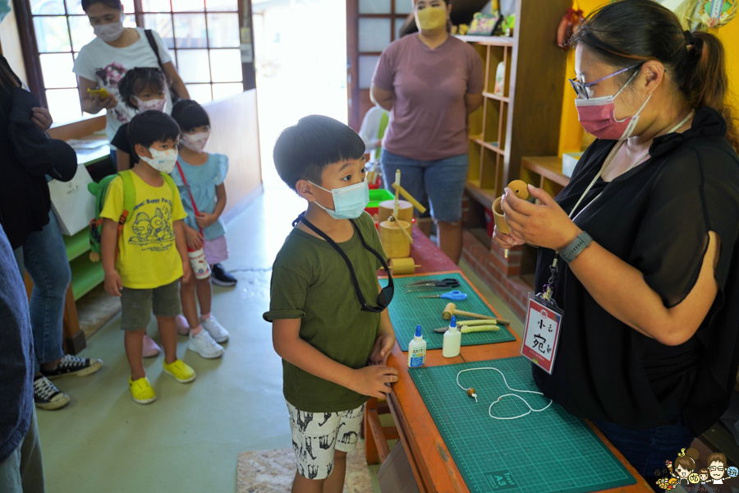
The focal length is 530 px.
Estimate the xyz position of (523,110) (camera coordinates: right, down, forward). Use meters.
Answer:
(0.92, -0.81, 3.14)

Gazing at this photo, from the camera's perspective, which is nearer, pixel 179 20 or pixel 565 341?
pixel 565 341

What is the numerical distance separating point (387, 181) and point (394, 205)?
98 centimetres

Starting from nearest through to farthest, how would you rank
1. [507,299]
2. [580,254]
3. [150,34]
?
[580,254], [150,34], [507,299]

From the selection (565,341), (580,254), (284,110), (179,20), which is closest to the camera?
(580,254)

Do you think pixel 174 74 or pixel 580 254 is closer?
pixel 580 254

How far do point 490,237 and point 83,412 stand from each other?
2848 mm

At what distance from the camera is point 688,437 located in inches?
44.5

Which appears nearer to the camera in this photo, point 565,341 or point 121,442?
point 565,341

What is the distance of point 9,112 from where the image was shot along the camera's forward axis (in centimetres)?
190

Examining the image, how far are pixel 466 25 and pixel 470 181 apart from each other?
1.29 meters

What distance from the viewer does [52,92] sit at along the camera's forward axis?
18.5 ft

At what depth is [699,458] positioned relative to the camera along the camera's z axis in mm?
1788

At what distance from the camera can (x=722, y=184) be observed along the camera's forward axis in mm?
877

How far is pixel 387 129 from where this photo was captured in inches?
123

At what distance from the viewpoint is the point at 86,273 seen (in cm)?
303

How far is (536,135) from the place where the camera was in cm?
320

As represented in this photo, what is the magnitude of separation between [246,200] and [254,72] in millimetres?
1385

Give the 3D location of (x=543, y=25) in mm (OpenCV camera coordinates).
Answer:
(992, -1264, 3002)

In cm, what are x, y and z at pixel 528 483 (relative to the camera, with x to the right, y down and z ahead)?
(31, 46, 101)

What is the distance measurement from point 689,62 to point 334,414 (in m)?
1.09

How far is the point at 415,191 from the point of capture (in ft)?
10.2

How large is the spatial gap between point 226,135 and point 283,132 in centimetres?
367
